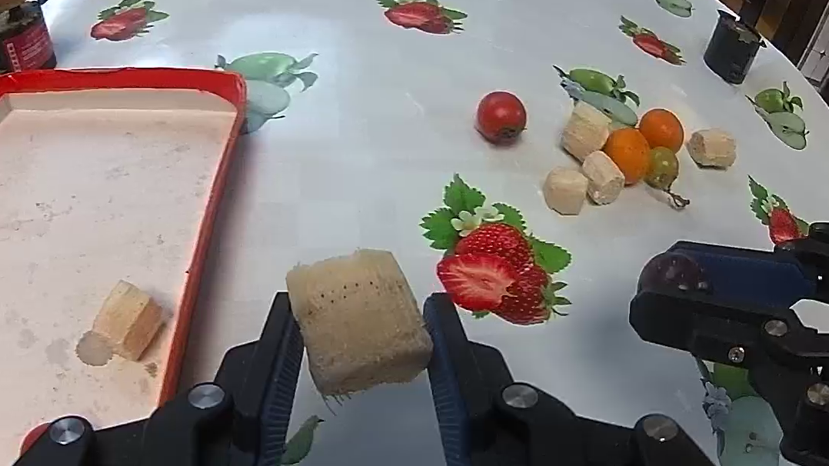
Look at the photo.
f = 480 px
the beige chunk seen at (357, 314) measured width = 2.8 centimetres.
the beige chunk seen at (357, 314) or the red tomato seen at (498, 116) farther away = The red tomato.
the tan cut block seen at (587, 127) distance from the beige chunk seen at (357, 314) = 22.5 centimetres.
